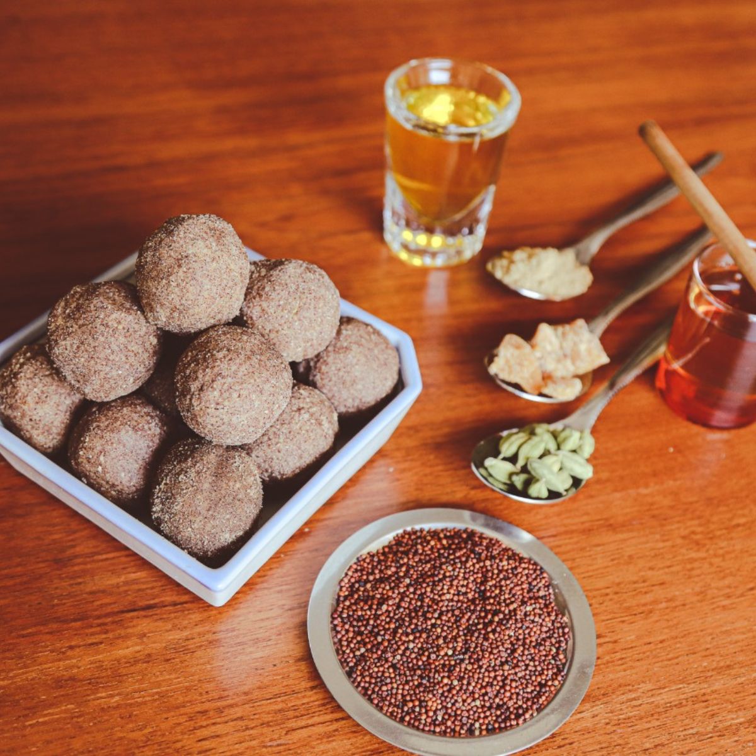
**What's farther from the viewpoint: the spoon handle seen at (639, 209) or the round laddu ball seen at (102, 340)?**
Farther: the spoon handle

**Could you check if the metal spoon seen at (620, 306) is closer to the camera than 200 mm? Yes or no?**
No

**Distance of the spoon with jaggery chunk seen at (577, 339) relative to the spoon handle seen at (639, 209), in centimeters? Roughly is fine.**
About 8 cm, straight-line.

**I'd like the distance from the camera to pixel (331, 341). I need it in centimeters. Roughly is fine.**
About 38 cm.

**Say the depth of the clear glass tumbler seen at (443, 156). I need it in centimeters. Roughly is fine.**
Depth: 43 cm.

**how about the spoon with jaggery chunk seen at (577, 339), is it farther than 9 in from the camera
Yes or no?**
Yes

